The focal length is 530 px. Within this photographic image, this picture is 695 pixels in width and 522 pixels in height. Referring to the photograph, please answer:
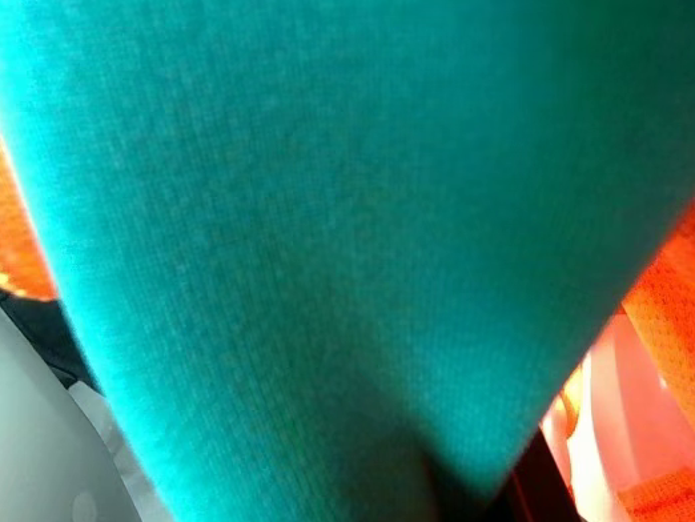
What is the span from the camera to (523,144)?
5.2cm

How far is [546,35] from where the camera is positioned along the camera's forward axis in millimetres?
50

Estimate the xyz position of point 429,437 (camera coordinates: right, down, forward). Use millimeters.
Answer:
(9, 20, 60)

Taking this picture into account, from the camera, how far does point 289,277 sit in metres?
0.05

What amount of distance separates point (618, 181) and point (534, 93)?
0.01 m

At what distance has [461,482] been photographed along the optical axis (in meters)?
0.06

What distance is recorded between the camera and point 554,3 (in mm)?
49

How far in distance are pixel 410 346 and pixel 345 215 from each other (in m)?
0.02

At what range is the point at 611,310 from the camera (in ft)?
0.20

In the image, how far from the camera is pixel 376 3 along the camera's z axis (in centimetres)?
4.7

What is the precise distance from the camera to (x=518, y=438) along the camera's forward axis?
6.2 cm

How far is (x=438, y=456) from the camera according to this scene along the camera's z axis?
0.200ft

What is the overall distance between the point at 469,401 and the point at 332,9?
4.3 centimetres

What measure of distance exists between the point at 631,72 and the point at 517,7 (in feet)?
0.05

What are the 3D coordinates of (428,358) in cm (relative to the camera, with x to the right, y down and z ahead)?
(0.9, 1.1, 5.7)

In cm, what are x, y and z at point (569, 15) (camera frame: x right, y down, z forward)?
(2.1, -2.3, 5.0)
